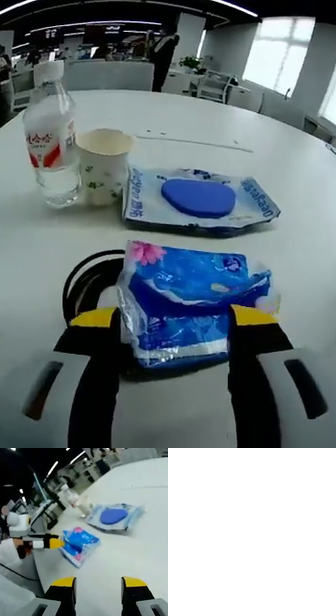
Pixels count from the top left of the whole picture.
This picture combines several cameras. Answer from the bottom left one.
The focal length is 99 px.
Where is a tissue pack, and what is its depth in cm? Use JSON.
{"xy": [79, 543], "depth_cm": 29.0}
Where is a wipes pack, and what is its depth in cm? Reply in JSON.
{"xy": [113, 516], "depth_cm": 31.6}
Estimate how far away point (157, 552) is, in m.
0.175
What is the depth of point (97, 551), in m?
0.273
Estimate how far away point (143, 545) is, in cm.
20.6
